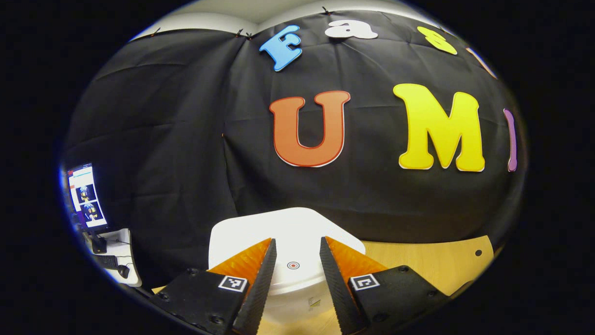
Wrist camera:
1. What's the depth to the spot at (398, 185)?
41.7cm
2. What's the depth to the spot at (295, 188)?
60.9cm
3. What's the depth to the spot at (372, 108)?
43.3cm
